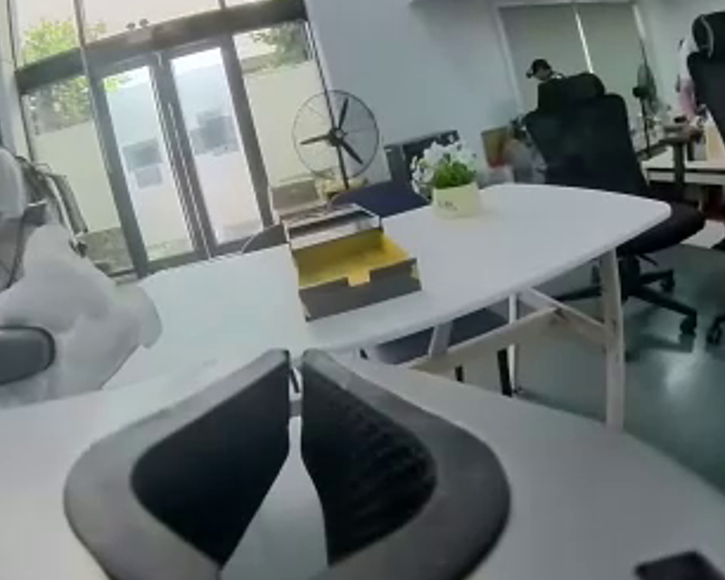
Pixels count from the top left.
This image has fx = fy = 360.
From the spot at (100, 10), how far is the spot at (259, 164)? Use feet. A rough figure will do.

9 feet.

please estimate depth for the spot at (498, 147)
Use feet. A rough figure will do.

13 feet.

camera to the spot at (81, 105) distance pls
Use feet. A rough figure will do.

9 feet.

Depth-wise, the spot at (3, 110) or the spot at (425, 370): which comes first?

The spot at (425, 370).

